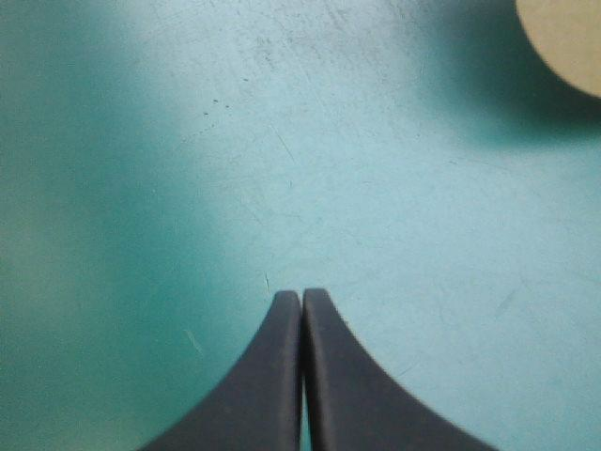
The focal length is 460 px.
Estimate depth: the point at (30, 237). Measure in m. 0.305 metres
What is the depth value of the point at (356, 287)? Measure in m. 0.283 metres
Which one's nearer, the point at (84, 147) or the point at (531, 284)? The point at (531, 284)
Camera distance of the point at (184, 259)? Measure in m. 0.295 metres
